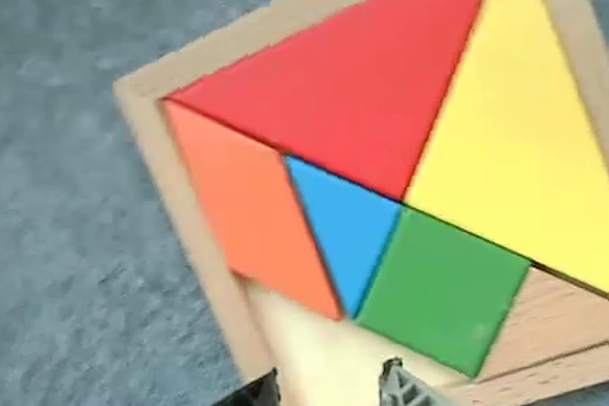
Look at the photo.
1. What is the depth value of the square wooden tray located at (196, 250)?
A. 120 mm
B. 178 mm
B
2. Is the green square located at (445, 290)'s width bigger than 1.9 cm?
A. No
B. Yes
B
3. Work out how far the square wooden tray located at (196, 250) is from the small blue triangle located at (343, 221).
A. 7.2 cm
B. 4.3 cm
B
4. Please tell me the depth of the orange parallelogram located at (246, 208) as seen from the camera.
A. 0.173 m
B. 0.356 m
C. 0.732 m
A
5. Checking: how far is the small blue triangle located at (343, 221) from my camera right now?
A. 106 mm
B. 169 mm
B
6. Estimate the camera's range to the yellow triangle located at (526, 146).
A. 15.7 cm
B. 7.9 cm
A
